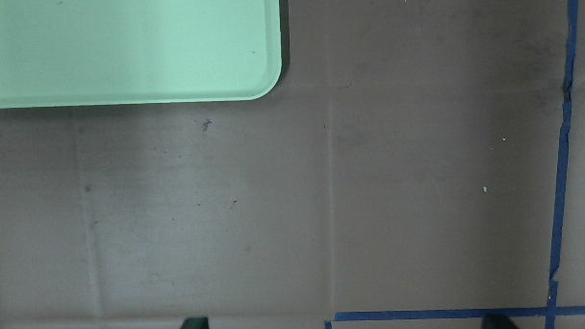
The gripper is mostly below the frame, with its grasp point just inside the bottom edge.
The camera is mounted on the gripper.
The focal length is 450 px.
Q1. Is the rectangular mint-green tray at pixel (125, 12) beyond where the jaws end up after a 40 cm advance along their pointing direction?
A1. no

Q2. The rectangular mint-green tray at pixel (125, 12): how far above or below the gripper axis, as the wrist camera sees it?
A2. Moving 17.4 cm up aligns it.

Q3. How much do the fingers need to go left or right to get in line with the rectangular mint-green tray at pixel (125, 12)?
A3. 18.7 cm to the left or so.

